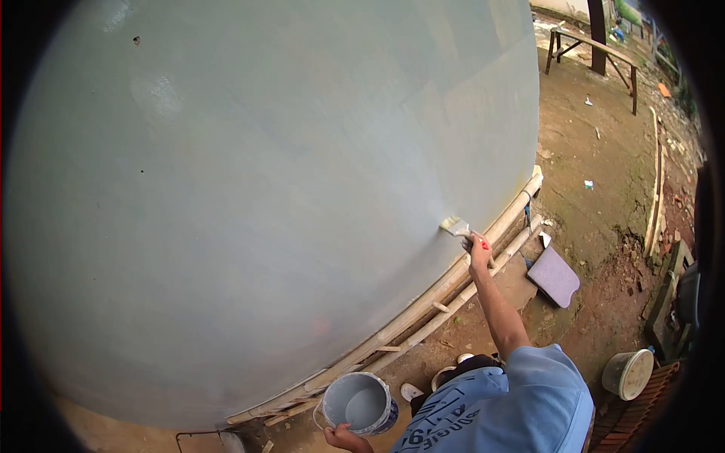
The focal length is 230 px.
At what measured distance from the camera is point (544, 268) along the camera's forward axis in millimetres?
1143

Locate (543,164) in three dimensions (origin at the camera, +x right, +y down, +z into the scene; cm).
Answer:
(159.3, -48.9, 152.3)

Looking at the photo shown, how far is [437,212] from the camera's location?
71.7 cm

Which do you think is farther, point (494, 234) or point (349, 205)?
point (494, 234)

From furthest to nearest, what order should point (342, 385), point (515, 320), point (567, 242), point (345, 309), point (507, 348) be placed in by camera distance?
point (567, 242) → point (345, 309) → point (342, 385) → point (515, 320) → point (507, 348)

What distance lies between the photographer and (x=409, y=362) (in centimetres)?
135.1

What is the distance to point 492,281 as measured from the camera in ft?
1.722

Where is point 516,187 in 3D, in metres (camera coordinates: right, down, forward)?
(0.819, -0.175, 1.019)

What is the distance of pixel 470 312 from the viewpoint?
1.346m

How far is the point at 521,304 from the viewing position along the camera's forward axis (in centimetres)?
113.9

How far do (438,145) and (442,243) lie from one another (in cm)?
46.1

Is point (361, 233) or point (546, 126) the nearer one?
point (361, 233)

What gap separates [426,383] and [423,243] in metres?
1.129

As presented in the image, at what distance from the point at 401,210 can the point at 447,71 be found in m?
0.374

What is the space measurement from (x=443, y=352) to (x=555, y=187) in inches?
61.62

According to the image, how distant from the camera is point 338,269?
63.1 centimetres

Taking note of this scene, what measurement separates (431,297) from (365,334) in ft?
1.302

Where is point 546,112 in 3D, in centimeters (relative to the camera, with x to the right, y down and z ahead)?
(193.9, -112.2, 164.5)

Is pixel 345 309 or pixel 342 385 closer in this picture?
pixel 342 385

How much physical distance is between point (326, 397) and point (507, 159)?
1.061 m

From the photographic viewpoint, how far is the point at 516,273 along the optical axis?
123.4 cm

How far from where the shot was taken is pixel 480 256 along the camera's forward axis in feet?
1.971

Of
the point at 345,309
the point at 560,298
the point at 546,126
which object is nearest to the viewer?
the point at 345,309
